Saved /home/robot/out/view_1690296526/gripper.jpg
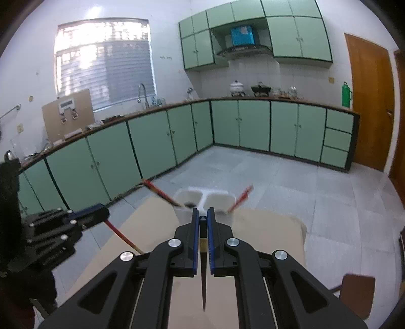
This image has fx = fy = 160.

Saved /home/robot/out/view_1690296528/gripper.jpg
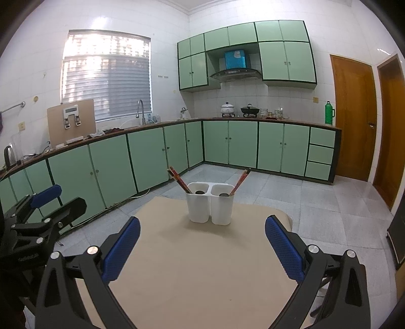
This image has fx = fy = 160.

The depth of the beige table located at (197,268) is 1.1 feet.
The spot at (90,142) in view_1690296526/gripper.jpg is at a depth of 3.5 feet.
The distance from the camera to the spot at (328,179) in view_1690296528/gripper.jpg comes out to 5.2 feet.
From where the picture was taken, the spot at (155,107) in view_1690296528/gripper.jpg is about 7.5 feet away.
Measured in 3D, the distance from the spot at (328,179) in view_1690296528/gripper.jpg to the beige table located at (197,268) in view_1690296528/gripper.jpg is 7.0 feet.
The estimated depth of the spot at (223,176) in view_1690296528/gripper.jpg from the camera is 7.0 feet.
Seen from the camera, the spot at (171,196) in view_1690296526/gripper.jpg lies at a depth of 4.7 feet.
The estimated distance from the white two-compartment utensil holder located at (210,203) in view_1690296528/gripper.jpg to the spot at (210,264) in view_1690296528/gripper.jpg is 0.6 feet.
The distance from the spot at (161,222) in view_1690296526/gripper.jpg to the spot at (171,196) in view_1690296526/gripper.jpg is 3.2 feet.
